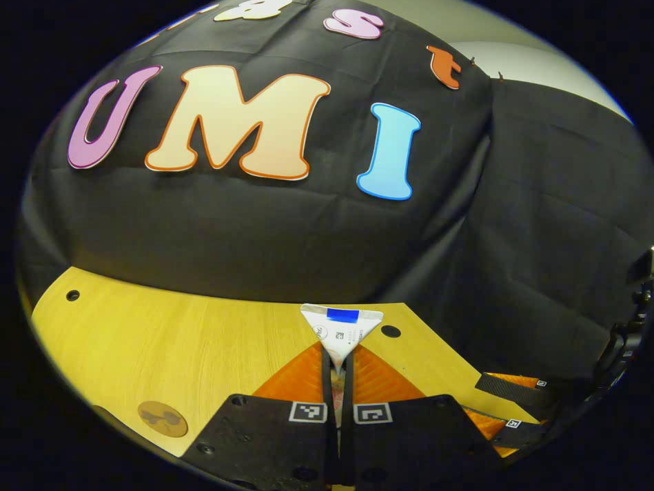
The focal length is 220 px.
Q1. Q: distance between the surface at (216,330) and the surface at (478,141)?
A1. The surface at (478,141) lies at a distance from the surface at (216,330) of about 97.5 centimeters.

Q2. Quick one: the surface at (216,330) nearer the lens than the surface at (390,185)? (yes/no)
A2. yes

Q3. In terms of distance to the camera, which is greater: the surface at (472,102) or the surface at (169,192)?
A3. Of the surface at (472,102) and the surface at (169,192), the one with the larger depth is the surface at (472,102).

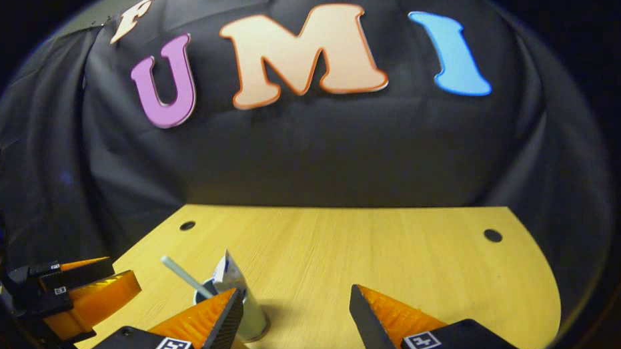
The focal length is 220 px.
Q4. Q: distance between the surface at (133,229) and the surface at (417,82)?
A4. The surface at (417,82) lies at a distance from the surface at (133,229) of about 111.5 centimeters.

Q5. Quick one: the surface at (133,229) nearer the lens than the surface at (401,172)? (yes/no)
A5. no

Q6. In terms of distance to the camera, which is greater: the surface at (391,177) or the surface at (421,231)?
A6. Of the surface at (391,177) and the surface at (421,231), the one with the larger depth is the surface at (391,177).

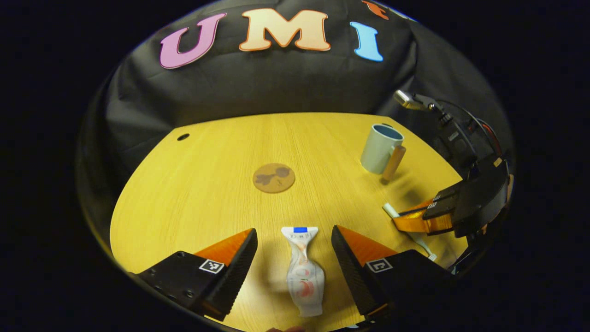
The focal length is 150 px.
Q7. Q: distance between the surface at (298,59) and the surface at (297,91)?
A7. The surface at (297,91) lies at a distance from the surface at (298,59) of about 16.3 centimeters.

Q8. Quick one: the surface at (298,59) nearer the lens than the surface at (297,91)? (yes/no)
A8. yes

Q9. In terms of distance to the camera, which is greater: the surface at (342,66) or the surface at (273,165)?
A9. Of the surface at (342,66) and the surface at (273,165), the one with the larger depth is the surface at (342,66).

